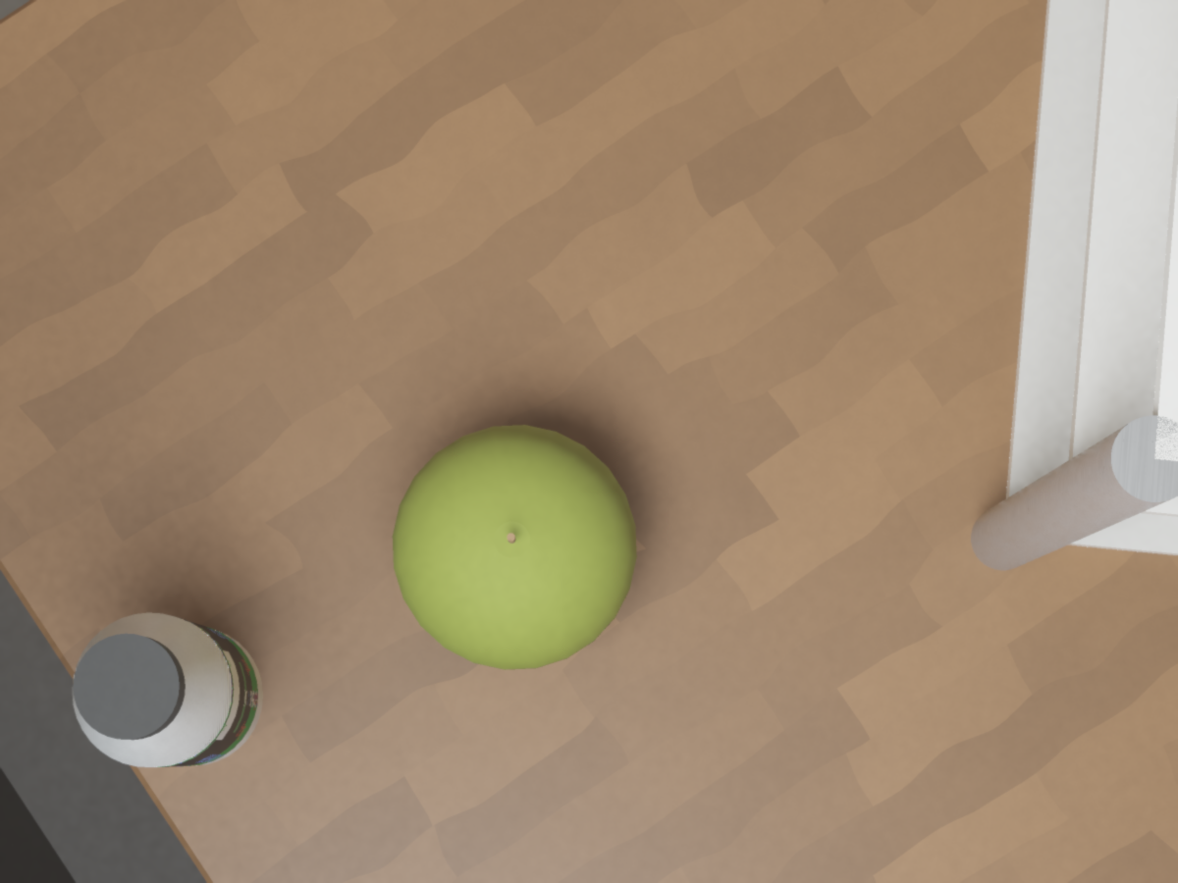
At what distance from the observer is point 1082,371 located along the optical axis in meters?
0.857

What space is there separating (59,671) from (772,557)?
76.8 cm

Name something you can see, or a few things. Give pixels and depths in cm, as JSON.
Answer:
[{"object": "bottle", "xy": [166, 692], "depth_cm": 84.4}]

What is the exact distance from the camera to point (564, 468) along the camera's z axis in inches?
36.68

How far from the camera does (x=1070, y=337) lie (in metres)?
0.991

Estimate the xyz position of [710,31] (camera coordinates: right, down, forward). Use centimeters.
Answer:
(4.1, -13.8, 101.0)

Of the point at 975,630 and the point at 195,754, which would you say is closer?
the point at 195,754

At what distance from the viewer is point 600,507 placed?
3.057 feet

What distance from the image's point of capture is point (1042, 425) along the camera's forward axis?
98.8 cm

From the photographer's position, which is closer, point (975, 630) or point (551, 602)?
point (551, 602)

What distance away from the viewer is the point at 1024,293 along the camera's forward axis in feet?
3.270

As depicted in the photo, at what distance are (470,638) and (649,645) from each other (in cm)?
8.1

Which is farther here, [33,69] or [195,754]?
[33,69]

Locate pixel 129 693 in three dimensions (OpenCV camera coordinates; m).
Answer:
(-0.130, 0.071, 0.844)

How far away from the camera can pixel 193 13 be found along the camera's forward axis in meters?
1.011

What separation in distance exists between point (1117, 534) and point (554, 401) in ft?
0.627

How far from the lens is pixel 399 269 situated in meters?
1.001

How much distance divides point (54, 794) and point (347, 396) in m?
0.727
